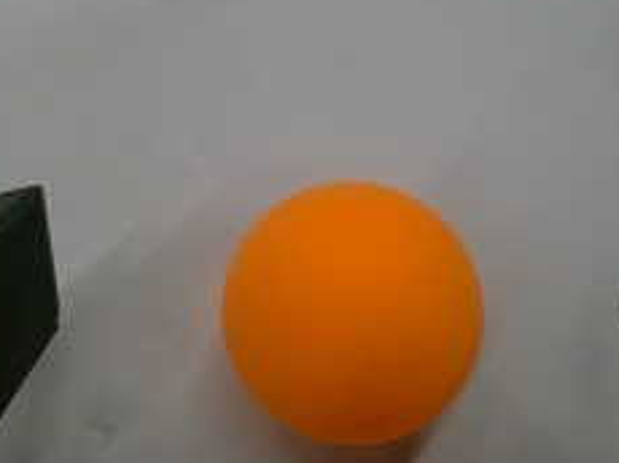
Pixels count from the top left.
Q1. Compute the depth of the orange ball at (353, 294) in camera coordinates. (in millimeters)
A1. 77mm

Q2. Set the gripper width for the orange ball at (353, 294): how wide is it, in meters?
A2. 0.037m

